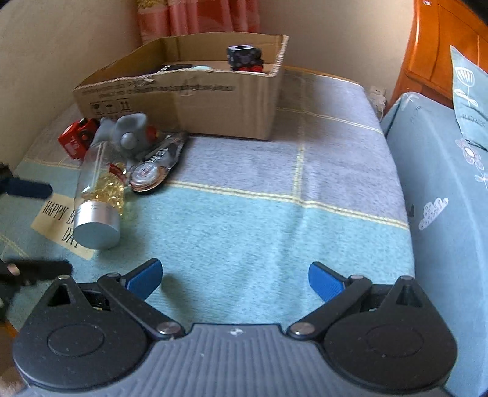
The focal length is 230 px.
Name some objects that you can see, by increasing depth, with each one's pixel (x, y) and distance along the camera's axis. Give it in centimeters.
clear bottle: [99, 199], 15.6 cm
beige paper card: [54, 220], 18.4 cm
gray plastic toy: [129, 135], 19.0 cm
cardboard box: [222, 101], 19.7 cm
red box: [77, 139], 20.2 cm
black patterned cube: [238, 56], 27.4 cm
white power socket: [376, 95], 87.1 cm

